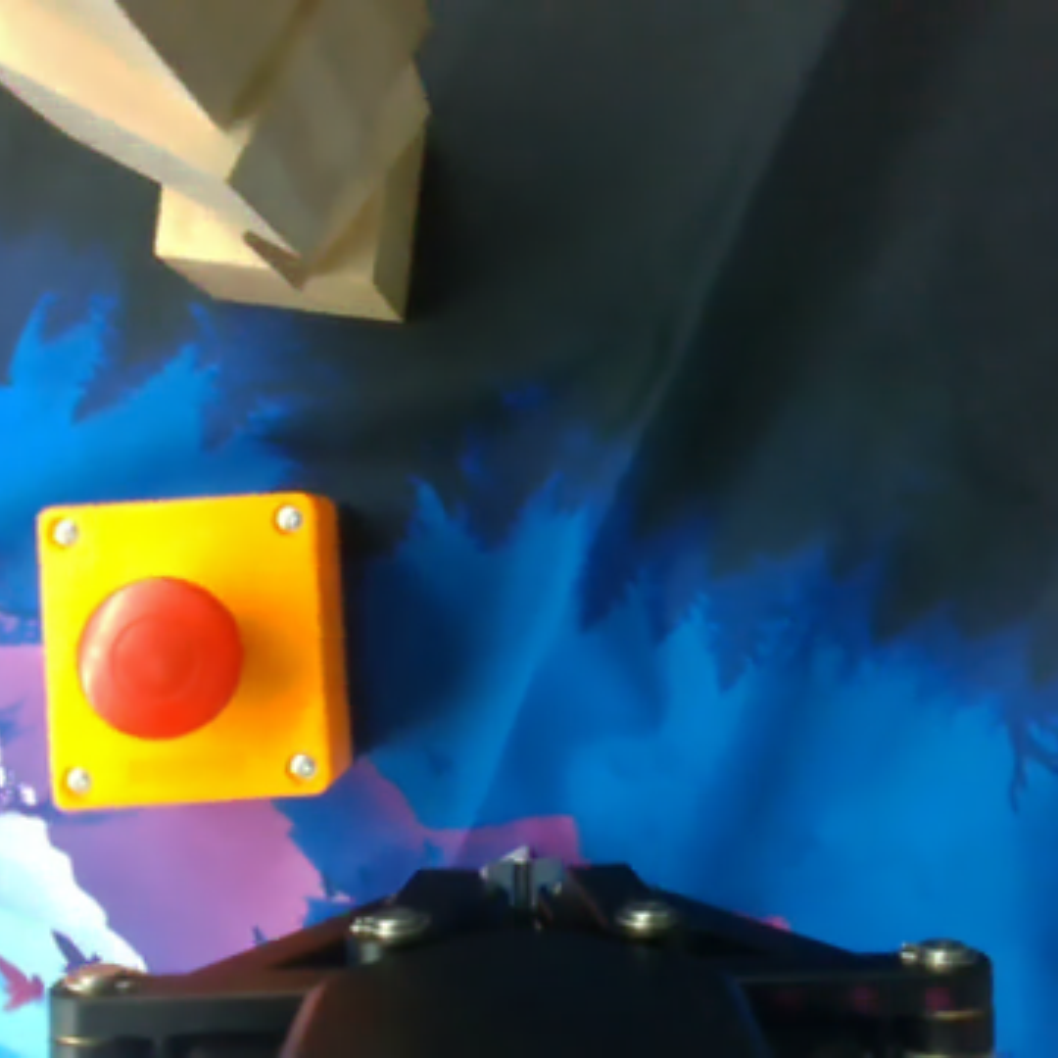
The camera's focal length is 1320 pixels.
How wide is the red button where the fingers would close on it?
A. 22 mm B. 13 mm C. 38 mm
C. 38 mm
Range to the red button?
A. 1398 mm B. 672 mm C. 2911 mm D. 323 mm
D. 323 mm
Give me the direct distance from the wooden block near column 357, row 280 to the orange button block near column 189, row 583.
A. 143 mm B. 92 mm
B. 92 mm
